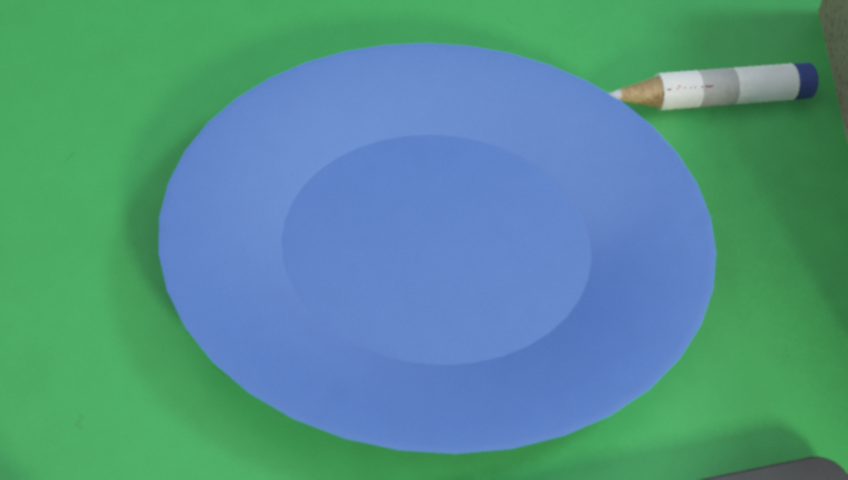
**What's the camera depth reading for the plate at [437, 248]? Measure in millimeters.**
Somewhere near 484 mm.

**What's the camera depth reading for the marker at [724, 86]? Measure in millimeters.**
Somewhere near 544 mm.

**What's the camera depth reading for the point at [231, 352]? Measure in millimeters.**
Somewhere near 430 mm.

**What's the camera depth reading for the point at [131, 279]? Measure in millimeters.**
Somewhere near 471 mm.

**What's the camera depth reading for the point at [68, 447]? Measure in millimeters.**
Somewhere near 419 mm.

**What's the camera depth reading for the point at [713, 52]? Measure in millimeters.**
Somewhere near 583 mm.

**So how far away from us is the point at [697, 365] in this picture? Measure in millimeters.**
Maybe 456 mm.

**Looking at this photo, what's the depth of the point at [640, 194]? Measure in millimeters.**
About 498 mm.

